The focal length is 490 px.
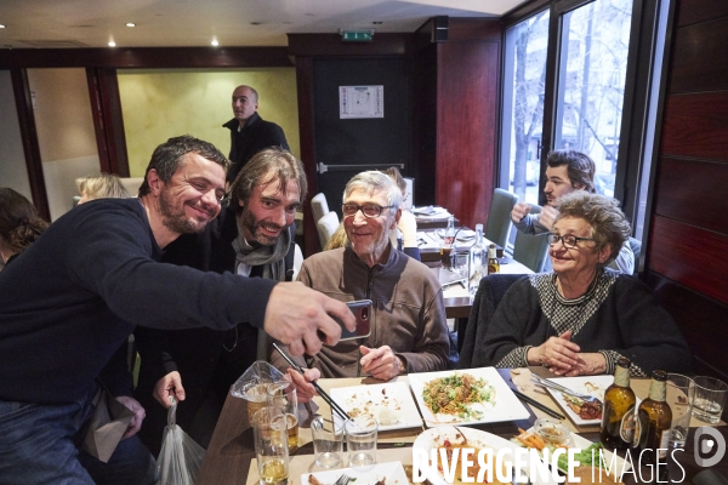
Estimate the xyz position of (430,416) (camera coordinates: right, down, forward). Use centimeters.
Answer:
(16, 43, 121)

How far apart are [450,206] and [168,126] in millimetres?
4493

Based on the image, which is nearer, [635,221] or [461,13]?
[635,221]

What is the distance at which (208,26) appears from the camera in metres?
4.74

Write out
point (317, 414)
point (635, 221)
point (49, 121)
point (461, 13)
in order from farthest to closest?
point (49, 121) → point (461, 13) → point (635, 221) → point (317, 414)

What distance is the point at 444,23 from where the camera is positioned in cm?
452

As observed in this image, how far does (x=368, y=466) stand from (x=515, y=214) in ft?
7.22

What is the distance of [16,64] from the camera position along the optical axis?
6086mm

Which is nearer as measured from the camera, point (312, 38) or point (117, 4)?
point (117, 4)

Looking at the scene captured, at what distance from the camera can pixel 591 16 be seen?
329 centimetres

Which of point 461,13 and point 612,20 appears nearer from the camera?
point 612,20

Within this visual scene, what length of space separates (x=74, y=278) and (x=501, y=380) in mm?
1109

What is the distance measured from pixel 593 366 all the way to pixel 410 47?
4.83 m

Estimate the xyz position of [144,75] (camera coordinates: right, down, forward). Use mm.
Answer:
(-3124, -2380, 6992)

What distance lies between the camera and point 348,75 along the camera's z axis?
564cm

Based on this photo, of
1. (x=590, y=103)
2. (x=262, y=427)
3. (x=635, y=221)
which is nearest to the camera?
(x=262, y=427)

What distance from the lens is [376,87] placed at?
571cm

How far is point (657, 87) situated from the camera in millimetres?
2564

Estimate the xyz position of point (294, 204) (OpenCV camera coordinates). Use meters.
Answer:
(-0.26, -0.14, 1.84)

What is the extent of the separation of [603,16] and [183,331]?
3137 mm

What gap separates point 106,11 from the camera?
4.02 metres

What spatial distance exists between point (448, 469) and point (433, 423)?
7.0 inches

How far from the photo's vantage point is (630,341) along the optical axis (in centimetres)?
155
